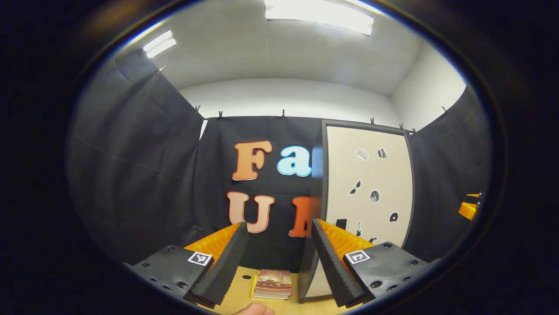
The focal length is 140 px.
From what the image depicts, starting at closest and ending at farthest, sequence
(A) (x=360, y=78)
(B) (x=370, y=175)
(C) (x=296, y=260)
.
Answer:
(B) (x=370, y=175) → (C) (x=296, y=260) → (A) (x=360, y=78)

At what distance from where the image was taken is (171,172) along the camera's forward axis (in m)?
0.697

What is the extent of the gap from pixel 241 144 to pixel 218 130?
0.905 feet

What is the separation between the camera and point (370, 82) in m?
1.566

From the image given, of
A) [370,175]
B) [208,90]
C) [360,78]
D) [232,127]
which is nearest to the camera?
[370,175]

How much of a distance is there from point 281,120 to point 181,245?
4.237 ft

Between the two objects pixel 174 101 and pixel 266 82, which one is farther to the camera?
pixel 266 82

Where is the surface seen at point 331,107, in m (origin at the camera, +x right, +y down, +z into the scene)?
(0.774, -0.841, 1.829)

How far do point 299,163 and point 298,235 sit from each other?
517 mm

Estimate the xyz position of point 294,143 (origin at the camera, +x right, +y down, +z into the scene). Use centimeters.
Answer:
(10.6, -11.3, 97.0)

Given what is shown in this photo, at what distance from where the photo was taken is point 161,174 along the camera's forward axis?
608 mm

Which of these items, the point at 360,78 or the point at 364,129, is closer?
the point at 364,129

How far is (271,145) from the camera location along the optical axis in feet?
3.203

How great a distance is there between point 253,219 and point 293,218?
0.248 meters

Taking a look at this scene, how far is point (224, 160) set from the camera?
3.117ft

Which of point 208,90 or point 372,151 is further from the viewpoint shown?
point 208,90

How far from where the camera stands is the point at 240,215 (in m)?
0.798

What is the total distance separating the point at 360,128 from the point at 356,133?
0.141 feet

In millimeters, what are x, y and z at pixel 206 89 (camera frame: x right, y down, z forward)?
(-1326, -1432, 2019)

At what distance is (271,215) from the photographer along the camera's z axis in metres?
0.778

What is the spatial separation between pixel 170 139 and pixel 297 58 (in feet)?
6.510

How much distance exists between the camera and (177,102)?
729 mm

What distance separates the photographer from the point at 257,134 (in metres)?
1.030
